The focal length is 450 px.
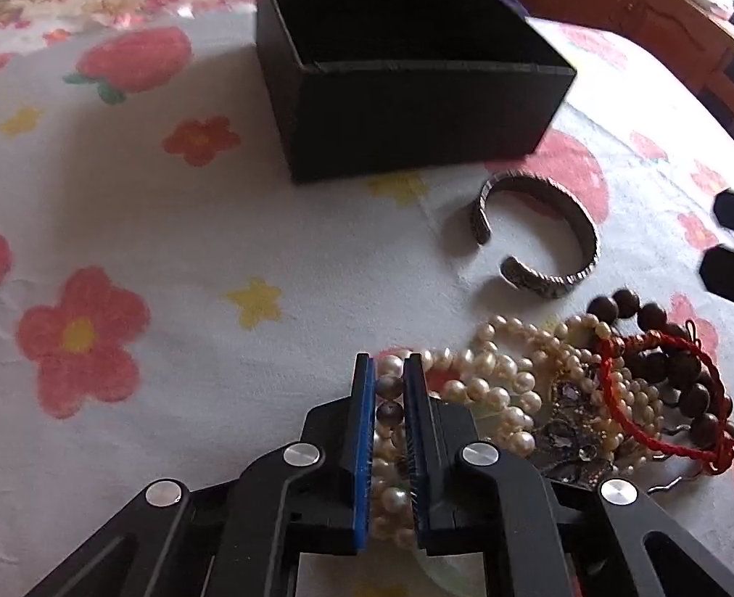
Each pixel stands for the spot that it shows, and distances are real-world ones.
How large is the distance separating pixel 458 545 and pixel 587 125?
0.263m

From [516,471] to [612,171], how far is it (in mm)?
216

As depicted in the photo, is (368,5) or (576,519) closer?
(576,519)

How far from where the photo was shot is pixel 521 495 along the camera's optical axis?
68 millimetres

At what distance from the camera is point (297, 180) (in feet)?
0.581

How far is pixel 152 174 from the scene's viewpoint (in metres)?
0.171

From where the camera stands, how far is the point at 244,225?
0.166m

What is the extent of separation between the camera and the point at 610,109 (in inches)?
10.35

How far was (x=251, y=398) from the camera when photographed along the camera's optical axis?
0.443 feet

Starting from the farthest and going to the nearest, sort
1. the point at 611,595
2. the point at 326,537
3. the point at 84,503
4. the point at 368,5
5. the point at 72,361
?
the point at 368,5, the point at 72,361, the point at 84,503, the point at 326,537, the point at 611,595

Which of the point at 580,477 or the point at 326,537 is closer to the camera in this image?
the point at 326,537

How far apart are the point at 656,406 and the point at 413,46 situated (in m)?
0.235

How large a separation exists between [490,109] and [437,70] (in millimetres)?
39

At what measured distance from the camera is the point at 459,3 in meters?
0.224

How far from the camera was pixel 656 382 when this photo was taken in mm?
144

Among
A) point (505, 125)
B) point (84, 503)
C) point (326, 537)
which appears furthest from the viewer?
point (505, 125)

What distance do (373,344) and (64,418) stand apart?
0.109 metres

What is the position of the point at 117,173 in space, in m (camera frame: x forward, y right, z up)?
(0.169, -0.111, 0.052)

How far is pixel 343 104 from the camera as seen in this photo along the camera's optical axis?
14.8 centimetres

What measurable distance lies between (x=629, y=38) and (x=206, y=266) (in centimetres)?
155.1

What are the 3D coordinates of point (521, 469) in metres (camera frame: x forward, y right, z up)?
(0.074, 0.028, -0.032)

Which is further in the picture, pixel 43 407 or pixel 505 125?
pixel 505 125

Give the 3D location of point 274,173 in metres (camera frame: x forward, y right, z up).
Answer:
(0.181, -0.040, 0.052)
